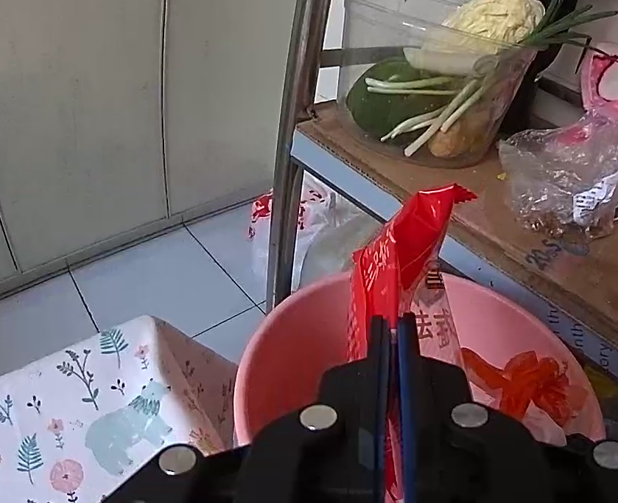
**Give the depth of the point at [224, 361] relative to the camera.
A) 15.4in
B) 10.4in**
A

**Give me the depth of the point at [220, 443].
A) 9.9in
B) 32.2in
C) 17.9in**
A

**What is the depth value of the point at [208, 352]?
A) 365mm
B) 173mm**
A

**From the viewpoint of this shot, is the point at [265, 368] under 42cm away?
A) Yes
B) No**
A

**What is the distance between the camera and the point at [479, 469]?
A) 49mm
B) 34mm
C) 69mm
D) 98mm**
C

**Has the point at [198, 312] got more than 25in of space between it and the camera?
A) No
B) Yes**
B

